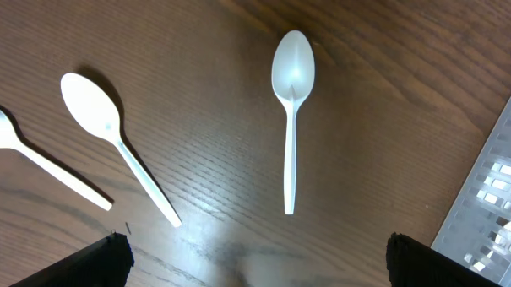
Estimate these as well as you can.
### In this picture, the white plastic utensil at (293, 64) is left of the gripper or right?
right

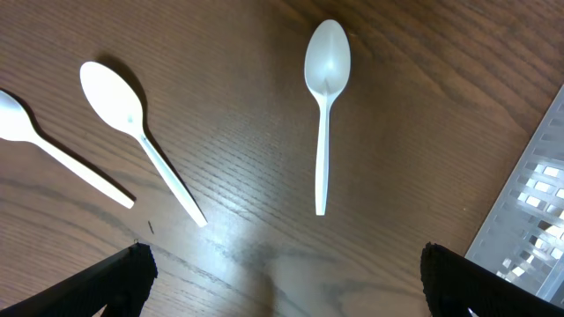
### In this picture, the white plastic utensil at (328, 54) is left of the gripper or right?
right

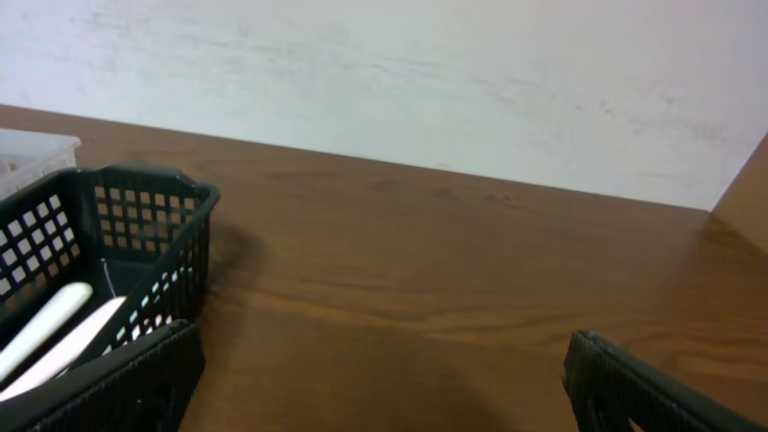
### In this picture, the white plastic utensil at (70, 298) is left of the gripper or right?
left

